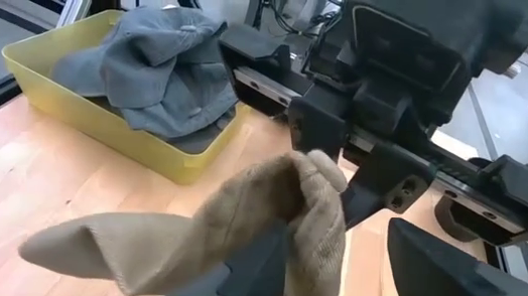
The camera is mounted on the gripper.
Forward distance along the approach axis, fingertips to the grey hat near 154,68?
26.2 cm more.
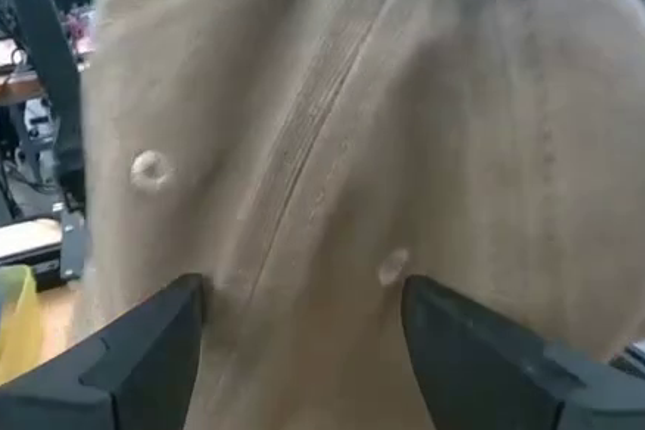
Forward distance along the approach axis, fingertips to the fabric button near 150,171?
0.9 cm more.
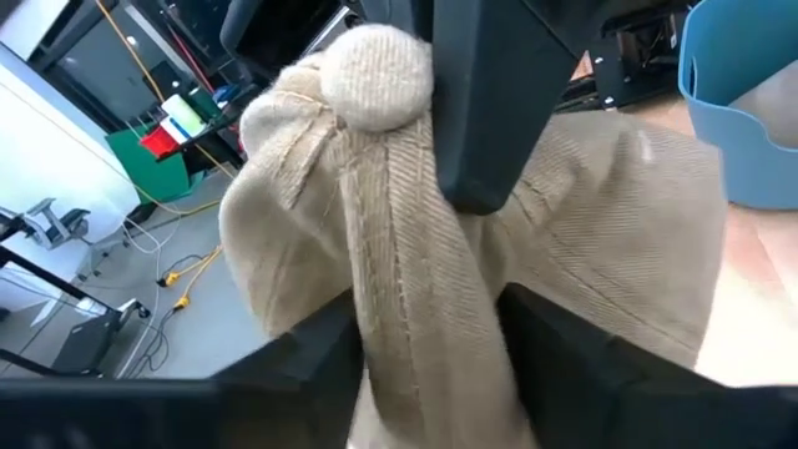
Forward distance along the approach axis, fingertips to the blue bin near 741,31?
30.4 cm more.
